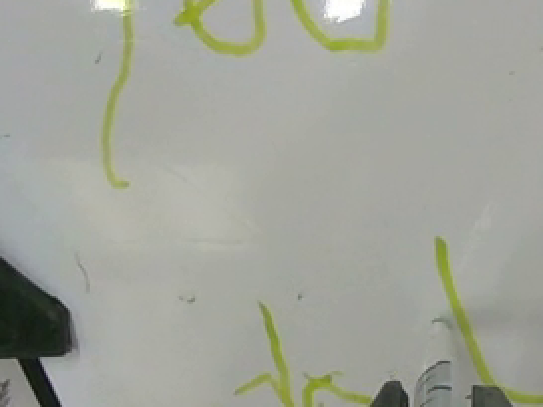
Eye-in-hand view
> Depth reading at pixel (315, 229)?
Pixel (315, 229) sits about 0.212 m away.
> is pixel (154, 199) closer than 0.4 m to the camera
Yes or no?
Yes.
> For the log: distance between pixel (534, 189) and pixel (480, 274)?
Roughly 0.025 m.
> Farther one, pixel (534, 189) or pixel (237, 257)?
I think pixel (237, 257).
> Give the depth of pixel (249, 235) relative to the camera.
The camera is 0.218 m from pixel (249, 235).
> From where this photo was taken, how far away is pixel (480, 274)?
Somewhere near 0.201 m.
